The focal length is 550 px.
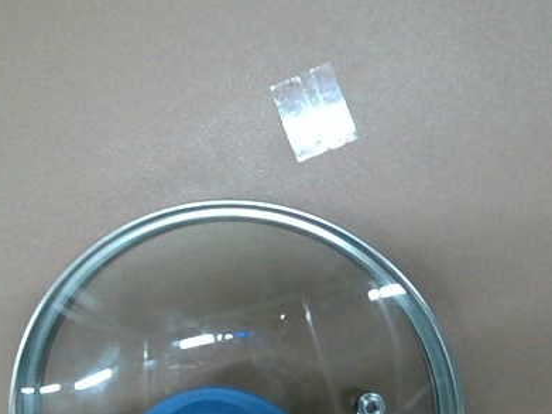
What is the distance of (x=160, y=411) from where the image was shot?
171 mm

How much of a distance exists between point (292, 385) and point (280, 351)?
1.4 centimetres

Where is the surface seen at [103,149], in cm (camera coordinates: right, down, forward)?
(-6.6, -2.2, 20.9)

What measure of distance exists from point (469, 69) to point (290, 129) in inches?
2.69

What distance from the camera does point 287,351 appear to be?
207 millimetres

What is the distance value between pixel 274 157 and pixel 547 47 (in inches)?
4.15

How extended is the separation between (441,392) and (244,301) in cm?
8.1

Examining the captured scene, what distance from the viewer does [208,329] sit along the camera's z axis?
20.7cm

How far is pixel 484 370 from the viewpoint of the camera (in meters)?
0.208

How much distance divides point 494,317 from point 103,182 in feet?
0.515

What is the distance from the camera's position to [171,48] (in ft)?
0.685

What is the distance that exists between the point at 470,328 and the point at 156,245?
0.405 feet

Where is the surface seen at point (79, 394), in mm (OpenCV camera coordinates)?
(-78, 74, 207)

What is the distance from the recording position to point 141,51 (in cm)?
20.9

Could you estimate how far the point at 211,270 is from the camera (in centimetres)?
20.8

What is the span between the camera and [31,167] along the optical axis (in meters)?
0.209

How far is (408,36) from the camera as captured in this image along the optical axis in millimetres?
209

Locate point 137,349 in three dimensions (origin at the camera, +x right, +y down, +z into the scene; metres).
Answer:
(-0.054, 0.056, 0.207)
